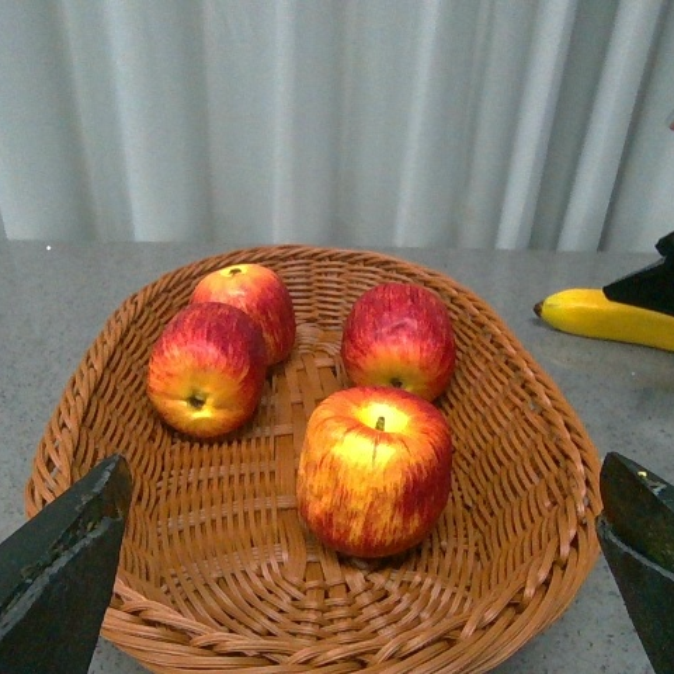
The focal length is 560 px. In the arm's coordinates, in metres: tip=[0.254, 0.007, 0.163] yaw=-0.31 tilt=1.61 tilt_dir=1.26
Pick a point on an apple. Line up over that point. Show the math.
Apple: pixel (372, 471)
Going straight down, the gripper lands: below the image
Gap right in the image ~ 0.019 m
Gap up in the image ~ 0.091 m
Image right, in the arm's axes = (cos(yaw), sin(yaw)) = (cos(-0.31), sin(-0.31)) = (0.952, -0.305)
Image up, in the arm's axes = (-sin(yaw), cos(yaw)) = (0.305, 0.952)
Move = gap right * image right + gap up * image up = 0.019 * (0.952, -0.305) + 0.091 * (0.305, 0.952) = (0.046, 0.081) m
Goal = tip + move = (0.254, 0.007) + (0.046, 0.081) = (0.300, 0.088) m
Distance to move = sqrt(0.046**2 + 0.081**2) = 0.093 m
Lined up before moving (within 0.02 m)? 0.093 >= 0.02, so no
